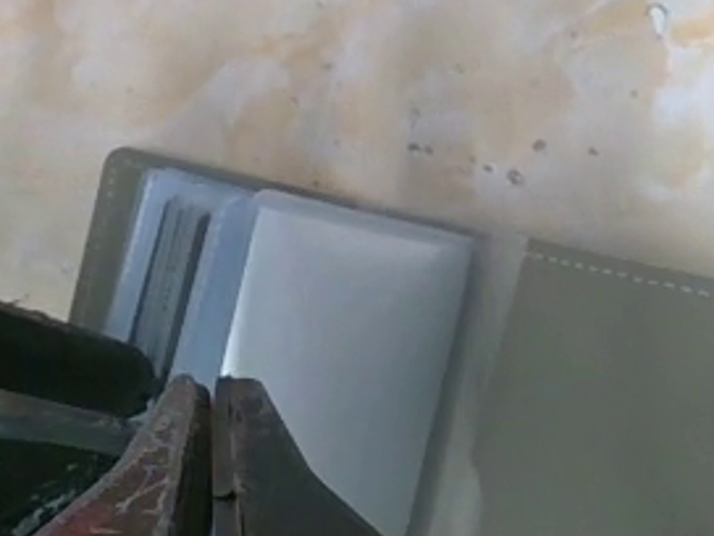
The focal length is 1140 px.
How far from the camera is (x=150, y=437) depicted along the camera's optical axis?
117mm

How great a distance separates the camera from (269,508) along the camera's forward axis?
0.098 meters

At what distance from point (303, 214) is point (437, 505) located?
0.063 m

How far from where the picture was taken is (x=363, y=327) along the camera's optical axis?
0.224 meters

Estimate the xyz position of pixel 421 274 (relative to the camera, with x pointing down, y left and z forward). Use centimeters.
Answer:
(0.1, -1.2, 22.5)

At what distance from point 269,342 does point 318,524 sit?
0.129m

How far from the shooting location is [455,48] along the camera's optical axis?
0.759 feet

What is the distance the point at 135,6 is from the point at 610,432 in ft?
0.456

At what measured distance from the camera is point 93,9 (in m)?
0.260

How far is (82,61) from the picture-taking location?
26.0cm

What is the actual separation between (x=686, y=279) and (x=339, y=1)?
0.090m

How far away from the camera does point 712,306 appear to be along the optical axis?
0.211 metres

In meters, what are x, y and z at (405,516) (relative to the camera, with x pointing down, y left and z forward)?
(0.049, -0.009, 0.229)

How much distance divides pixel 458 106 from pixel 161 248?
69mm

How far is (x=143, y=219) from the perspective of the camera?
0.246 metres

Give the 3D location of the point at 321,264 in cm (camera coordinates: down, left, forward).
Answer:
(-0.1, 0.8, 22.5)

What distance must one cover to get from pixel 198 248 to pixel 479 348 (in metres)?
0.061

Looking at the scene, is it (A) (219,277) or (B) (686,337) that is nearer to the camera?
(B) (686,337)

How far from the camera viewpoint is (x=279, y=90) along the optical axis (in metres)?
0.243
